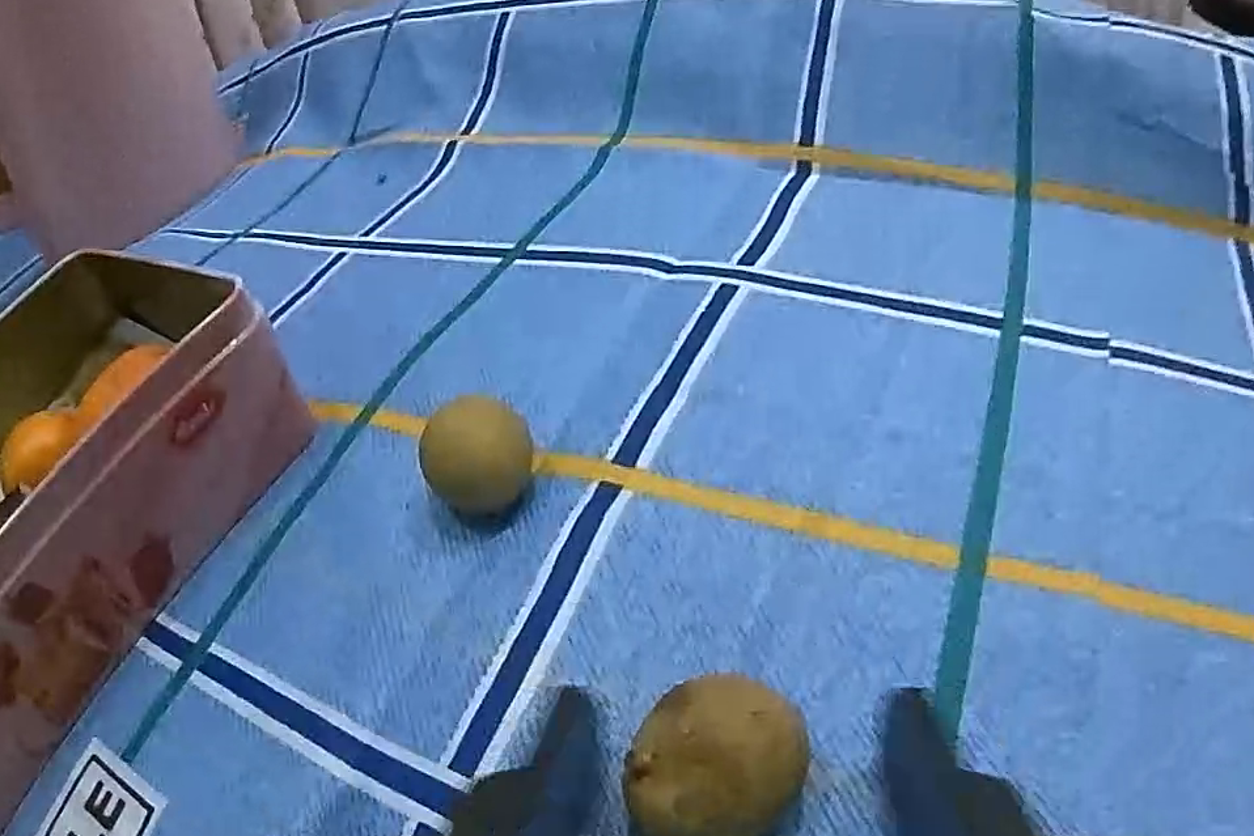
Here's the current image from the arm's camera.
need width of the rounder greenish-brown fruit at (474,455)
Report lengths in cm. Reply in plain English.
The real-world width of the rounder greenish-brown fruit at (474,455) is close to 2.6 centimeters.

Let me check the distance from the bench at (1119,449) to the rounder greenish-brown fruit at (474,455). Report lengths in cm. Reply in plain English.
The vector from the bench at (1119,449) to the rounder greenish-brown fruit at (474,455) has a length of 14.2 centimeters.

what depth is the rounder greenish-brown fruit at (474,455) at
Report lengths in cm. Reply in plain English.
In camera coordinates, the rounder greenish-brown fruit at (474,455) has a depth of 16.2 centimeters.

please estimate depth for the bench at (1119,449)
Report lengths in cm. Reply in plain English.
Looking through the camera, the bench at (1119,449) is about 16.8 centimeters away.

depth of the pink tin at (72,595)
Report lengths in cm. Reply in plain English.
The pink tin at (72,595) appears at a camera distance of 13.8 centimeters.

